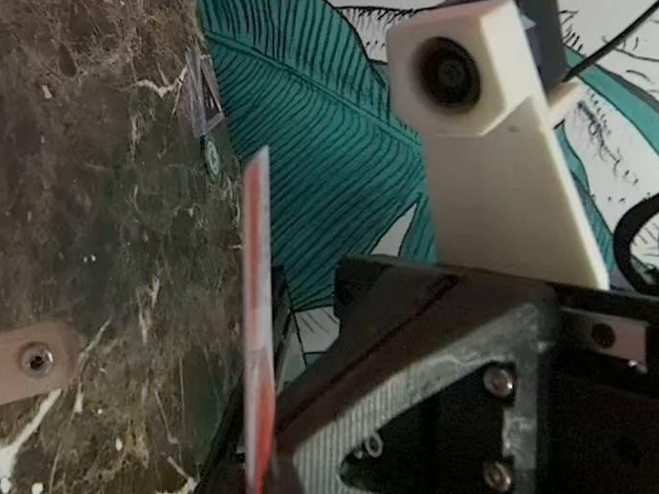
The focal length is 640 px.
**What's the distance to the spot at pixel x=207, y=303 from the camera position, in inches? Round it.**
18 in

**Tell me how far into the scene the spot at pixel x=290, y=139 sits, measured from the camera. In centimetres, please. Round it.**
66 cm

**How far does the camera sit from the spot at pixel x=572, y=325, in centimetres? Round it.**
17 cm

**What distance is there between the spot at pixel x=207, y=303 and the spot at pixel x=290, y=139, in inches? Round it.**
10 in

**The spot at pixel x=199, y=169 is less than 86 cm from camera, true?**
Yes

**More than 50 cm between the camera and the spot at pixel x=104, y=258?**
No

